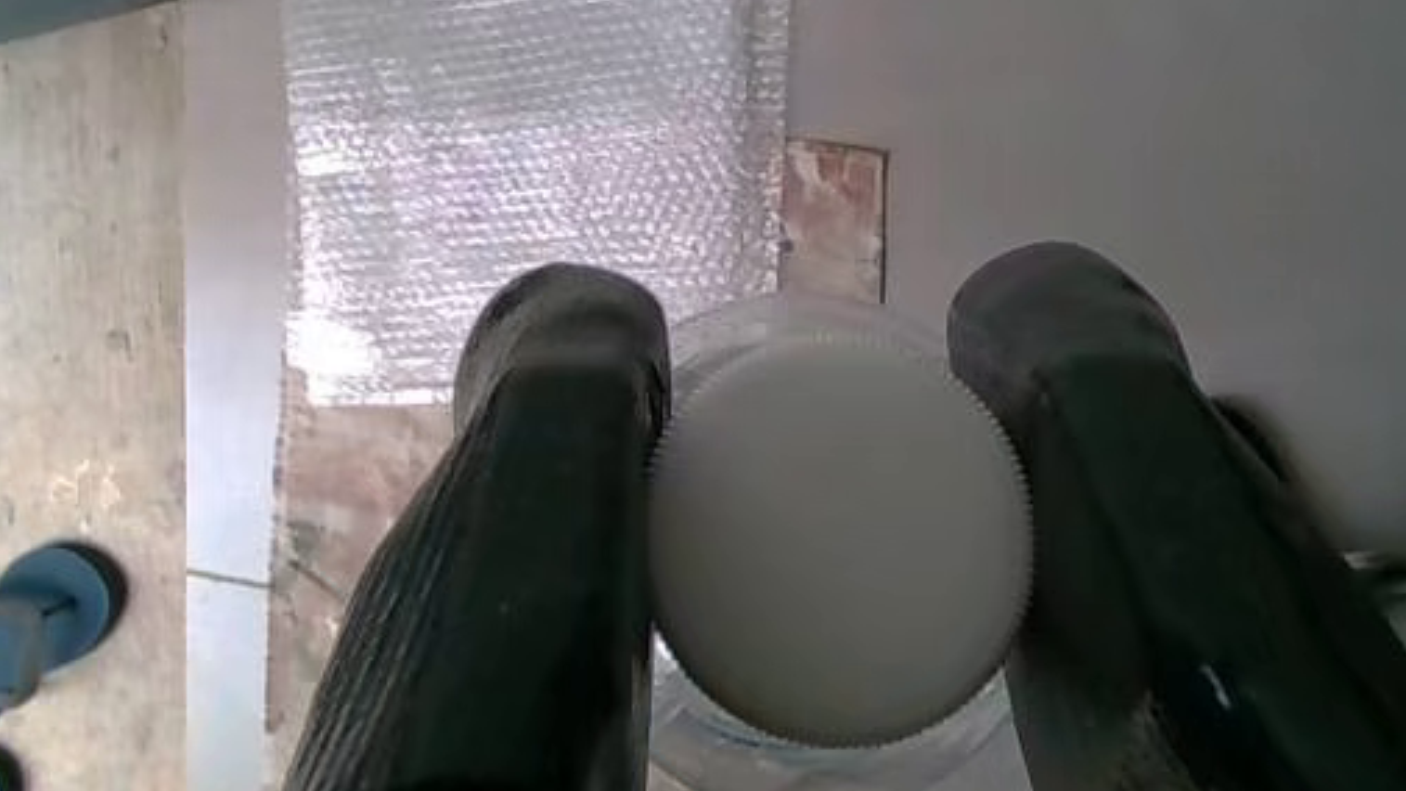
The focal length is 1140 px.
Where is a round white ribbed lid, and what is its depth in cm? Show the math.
Position in the image: (842, 508)
Opposite edges: (839, 341), (839, 745)
Apparent size = 745 - 341 = 404 px
Real size ≈ 2.7 cm
Depth = focal length × real size / apparent size = 1140 × 2.7 / 404 = 7.6 cm
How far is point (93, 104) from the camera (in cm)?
86.7
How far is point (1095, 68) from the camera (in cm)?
61.0
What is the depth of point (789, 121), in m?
0.654
